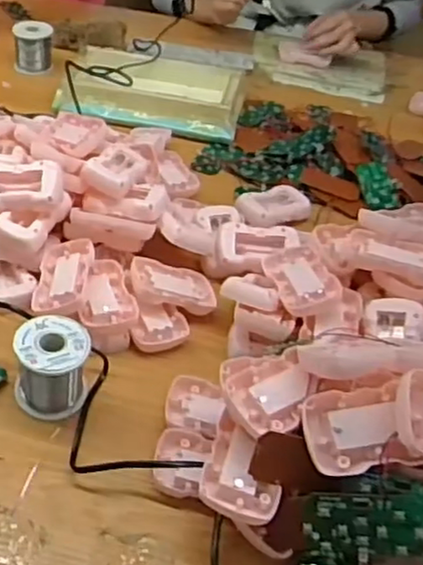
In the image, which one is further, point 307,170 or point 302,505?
point 307,170

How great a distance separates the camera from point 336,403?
478 millimetres

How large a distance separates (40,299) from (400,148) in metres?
0.540

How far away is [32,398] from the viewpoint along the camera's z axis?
1.806 feet

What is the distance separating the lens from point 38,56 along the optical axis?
0.991m

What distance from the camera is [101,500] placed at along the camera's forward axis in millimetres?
503

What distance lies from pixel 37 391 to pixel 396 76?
2.664 feet

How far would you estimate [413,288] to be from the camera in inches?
25.50

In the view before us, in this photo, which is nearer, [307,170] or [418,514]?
[418,514]

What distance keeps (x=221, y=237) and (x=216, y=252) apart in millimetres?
17

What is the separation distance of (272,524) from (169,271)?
27.9 centimetres

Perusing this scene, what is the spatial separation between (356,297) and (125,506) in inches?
11.86

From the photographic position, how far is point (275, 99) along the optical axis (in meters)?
0.994

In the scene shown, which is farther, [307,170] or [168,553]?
[307,170]

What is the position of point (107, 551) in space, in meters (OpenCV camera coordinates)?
(-0.077, 0.196, 0.479)

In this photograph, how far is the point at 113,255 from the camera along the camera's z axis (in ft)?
2.358

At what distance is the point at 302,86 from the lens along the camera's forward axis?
41.51 inches

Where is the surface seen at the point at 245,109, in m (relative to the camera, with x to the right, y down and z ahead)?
(0.047, -0.254, 0.976)

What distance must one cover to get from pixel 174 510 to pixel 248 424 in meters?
0.094

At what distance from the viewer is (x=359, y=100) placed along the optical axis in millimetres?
1038

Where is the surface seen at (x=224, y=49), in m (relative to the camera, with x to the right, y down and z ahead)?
(0.020, -0.404, 1.141)
